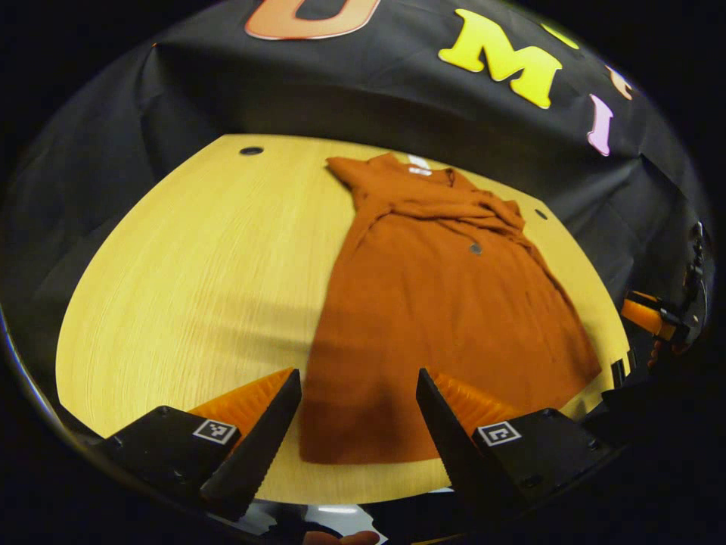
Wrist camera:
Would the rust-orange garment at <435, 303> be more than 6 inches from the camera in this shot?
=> Yes.
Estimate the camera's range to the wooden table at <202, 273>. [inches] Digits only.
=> 8.4
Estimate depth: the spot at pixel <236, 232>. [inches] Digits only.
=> 10.3
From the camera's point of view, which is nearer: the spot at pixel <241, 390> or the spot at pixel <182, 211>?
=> spot at pixel <241, 390>
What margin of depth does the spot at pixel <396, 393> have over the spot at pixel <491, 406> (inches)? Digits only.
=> 3.5
